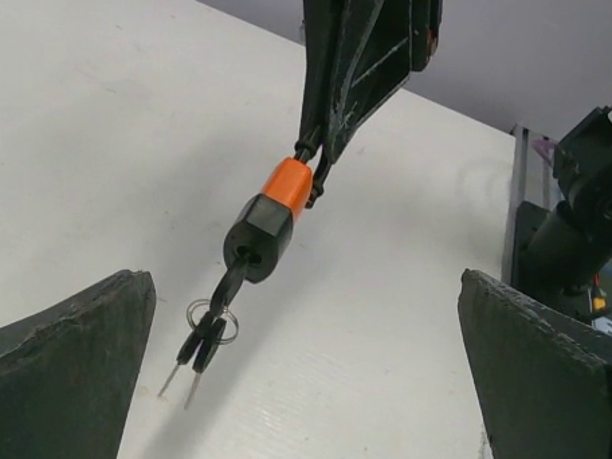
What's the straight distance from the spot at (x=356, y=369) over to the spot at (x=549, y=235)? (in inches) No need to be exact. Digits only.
9
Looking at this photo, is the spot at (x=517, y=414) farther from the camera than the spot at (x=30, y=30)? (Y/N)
N
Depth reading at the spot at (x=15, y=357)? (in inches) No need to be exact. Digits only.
3
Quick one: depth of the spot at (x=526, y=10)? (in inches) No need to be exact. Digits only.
26
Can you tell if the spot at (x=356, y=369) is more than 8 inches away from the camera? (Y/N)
Y
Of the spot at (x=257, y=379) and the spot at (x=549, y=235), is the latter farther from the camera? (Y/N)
Y
